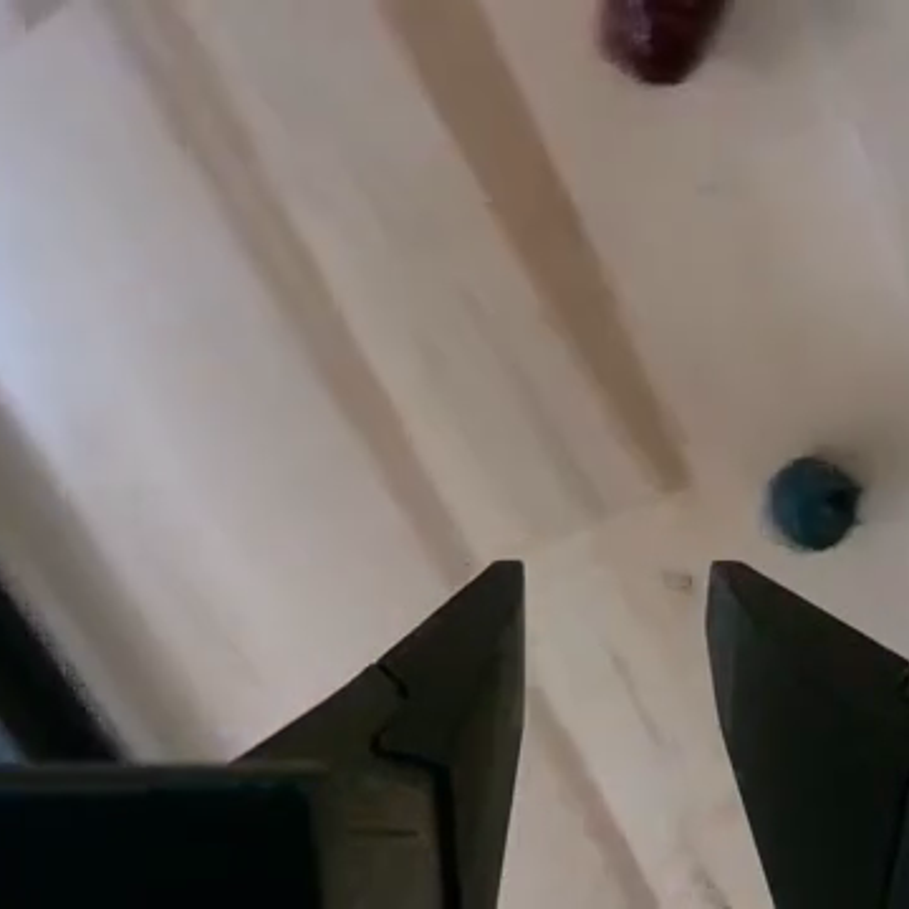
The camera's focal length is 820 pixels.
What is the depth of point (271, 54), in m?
0.13
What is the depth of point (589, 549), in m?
0.15
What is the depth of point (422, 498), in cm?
15.0
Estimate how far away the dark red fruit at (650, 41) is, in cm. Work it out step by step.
Real size ≈ 1.4 cm
Edge pixels: (602, 41), (710, 41)
Size in the image = 710 − 602 = 108 px
Depth = focal length × real size ÷ size in the image = 820 × 1.4 ÷ 108 = 10.6 cm
